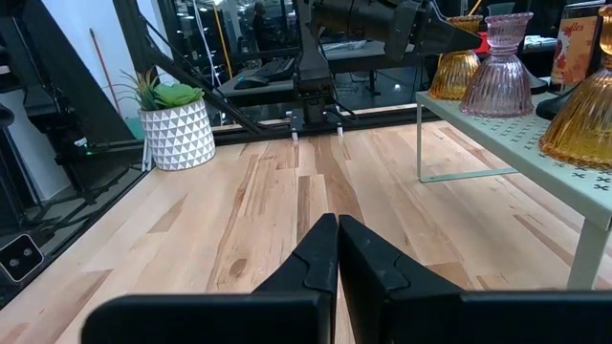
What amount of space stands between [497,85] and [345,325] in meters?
0.268

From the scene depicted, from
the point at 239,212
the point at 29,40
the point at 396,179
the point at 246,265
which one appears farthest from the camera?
the point at 29,40

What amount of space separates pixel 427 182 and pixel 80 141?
32.83 inches

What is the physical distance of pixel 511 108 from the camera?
0.300 metres

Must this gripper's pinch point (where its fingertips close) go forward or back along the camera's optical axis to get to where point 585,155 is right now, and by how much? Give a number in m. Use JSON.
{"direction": "forward", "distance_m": 0.092}

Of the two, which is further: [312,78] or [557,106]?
[312,78]

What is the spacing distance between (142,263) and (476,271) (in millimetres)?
383

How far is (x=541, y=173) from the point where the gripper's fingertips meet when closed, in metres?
0.170

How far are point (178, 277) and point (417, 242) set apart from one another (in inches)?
10.93

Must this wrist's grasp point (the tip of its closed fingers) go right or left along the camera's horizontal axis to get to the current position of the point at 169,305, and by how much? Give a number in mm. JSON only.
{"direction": "left", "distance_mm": 27}

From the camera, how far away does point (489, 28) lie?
0.292 m

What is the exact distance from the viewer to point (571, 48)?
329 mm

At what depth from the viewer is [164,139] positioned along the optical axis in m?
0.624

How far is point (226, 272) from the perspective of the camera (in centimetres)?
35.0

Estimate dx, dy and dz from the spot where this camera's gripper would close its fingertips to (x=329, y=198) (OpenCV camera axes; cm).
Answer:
(1.0, 1.9, 36.8)

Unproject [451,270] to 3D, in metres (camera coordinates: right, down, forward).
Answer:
(0.139, 0.100, 0.318)

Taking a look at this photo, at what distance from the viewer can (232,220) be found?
448 mm

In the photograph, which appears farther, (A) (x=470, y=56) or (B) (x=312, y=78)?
(B) (x=312, y=78)

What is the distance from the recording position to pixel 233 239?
1.332ft

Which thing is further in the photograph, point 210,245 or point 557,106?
point 210,245

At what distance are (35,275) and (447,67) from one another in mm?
563

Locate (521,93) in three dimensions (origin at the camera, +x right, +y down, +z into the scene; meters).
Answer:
(0.199, -0.078, 0.298)

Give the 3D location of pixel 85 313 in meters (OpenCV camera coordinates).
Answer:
(-0.236, 0.143, 0.314)

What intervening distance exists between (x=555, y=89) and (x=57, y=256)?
0.654 metres

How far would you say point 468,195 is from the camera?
44.4cm

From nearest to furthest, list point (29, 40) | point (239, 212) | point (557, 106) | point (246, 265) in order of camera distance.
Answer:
point (557, 106) < point (246, 265) < point (239, 212) < point (29, 40)

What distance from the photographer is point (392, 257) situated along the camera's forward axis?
72 mm
